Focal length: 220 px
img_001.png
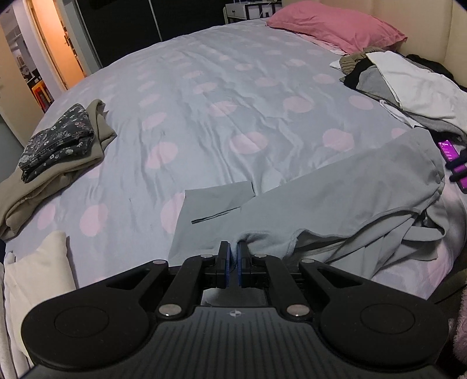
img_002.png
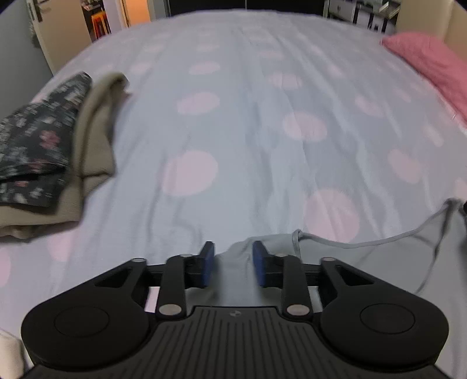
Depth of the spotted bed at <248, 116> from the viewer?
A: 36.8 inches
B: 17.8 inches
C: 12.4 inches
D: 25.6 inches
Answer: C
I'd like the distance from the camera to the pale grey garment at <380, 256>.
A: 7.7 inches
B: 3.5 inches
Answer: A
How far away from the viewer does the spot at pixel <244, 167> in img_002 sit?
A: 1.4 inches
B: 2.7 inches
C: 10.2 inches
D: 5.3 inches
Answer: C
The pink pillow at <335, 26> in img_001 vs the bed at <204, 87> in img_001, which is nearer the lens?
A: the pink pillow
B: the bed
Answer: B
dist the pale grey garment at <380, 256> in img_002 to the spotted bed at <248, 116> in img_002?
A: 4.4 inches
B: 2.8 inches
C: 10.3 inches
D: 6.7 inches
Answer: C
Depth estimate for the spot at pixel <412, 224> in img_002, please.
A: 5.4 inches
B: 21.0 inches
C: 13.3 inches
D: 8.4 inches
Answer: D
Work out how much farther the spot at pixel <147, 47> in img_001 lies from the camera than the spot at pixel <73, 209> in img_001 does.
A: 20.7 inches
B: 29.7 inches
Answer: B
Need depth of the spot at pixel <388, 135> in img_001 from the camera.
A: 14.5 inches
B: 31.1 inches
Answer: A
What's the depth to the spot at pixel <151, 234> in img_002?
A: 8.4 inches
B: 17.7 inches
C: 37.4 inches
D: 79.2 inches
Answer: A
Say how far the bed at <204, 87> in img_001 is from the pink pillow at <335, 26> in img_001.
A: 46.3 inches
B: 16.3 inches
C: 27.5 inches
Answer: C
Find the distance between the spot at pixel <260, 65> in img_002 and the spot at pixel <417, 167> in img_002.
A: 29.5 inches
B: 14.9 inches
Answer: B
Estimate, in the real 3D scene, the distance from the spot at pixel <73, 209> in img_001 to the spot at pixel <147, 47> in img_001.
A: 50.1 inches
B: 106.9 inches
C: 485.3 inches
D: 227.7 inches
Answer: A
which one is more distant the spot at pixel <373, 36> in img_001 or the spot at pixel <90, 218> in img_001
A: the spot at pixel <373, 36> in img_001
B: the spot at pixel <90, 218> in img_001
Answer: A
